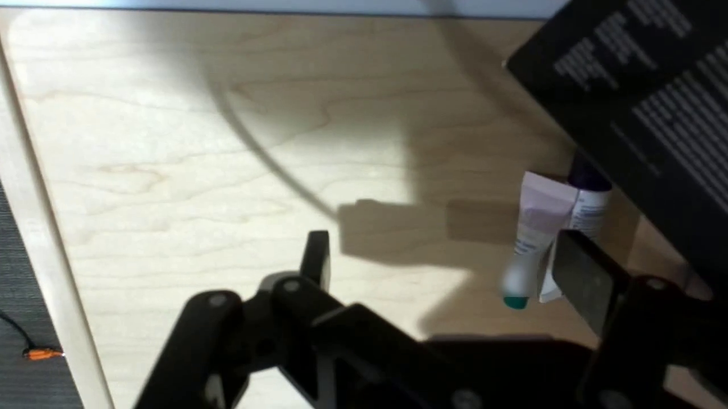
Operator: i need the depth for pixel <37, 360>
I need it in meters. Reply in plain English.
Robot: Looking through the camera, pixel <37, 360> is about 1.263 meters away.
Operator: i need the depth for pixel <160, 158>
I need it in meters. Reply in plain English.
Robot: Looking through the camera, pixel <160, 158> is about 0.201 meters away.
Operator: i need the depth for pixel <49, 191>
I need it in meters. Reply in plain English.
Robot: Looking through the camera, pixel <49, 191> is about 0.211 meters away.
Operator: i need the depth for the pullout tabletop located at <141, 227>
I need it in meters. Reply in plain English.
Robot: Looking through the camera, the pullout tabletop located at <141, 227> is about 0.216 meters away.
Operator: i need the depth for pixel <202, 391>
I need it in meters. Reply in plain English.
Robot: Looking through the camera, pixel <202, 391> is about 0.079 meters away.
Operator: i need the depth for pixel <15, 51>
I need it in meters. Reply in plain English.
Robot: Looking through the camera, pixel <15, 51> is about 0.184 meters away.
